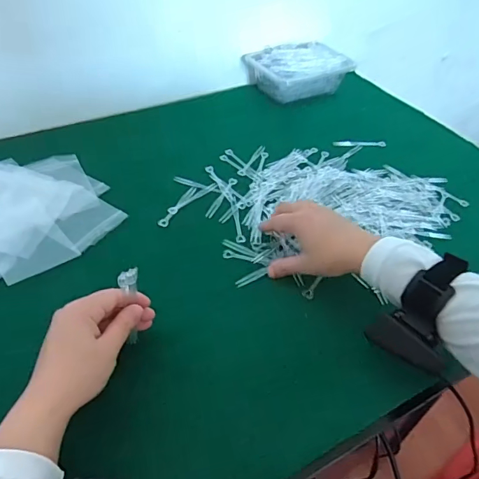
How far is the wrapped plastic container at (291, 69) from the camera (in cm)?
80.8
